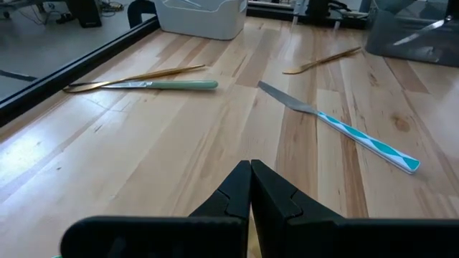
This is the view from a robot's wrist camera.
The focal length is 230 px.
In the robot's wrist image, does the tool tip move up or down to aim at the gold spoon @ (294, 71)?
up

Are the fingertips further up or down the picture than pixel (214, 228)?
up

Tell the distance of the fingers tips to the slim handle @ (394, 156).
215 mm

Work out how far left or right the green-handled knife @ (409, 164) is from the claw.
right: 174 mm

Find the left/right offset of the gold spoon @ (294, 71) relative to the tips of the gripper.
right: 101 mm

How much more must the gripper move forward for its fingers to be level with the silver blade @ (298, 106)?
222 mm

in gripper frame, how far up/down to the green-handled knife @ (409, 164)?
down: 58 mm

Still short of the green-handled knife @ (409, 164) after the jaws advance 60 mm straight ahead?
yes

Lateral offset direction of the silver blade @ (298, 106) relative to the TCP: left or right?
right

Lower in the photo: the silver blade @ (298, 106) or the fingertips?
the fingertips

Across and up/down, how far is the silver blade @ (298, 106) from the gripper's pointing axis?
right: 84 mm / down: 23 mm

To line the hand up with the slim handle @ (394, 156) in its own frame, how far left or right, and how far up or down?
right: 165 mm / down: 54 mm

